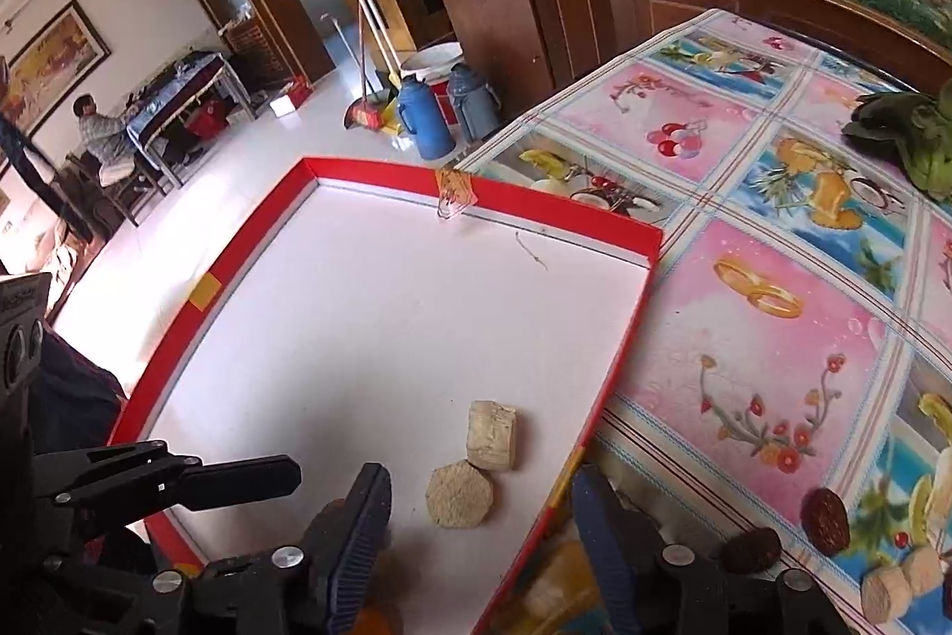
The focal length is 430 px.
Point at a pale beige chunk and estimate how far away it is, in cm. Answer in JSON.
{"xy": [488, 419], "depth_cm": 16.3}
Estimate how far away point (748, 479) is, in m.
0.151
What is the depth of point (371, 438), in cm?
19.7
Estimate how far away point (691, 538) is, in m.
0.148
